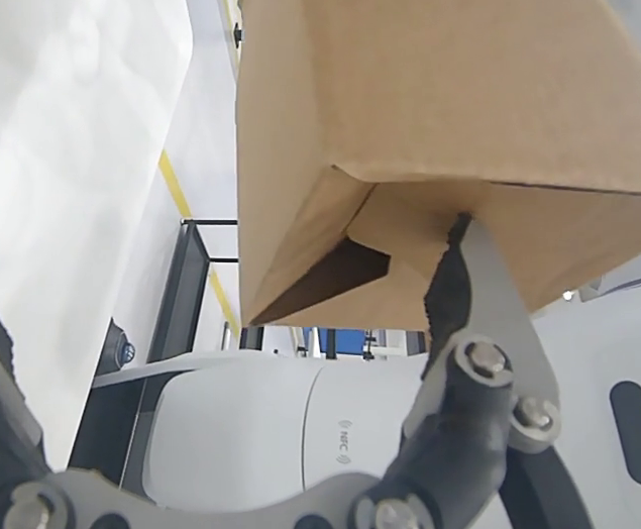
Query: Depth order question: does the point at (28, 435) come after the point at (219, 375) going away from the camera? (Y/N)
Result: N
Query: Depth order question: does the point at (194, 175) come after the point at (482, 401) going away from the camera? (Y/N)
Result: Y
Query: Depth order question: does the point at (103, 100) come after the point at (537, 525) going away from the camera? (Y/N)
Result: Y
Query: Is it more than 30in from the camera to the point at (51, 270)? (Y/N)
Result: N
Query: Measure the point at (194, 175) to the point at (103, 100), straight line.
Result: 87.3in
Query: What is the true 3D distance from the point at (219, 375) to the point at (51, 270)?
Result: 11.7in
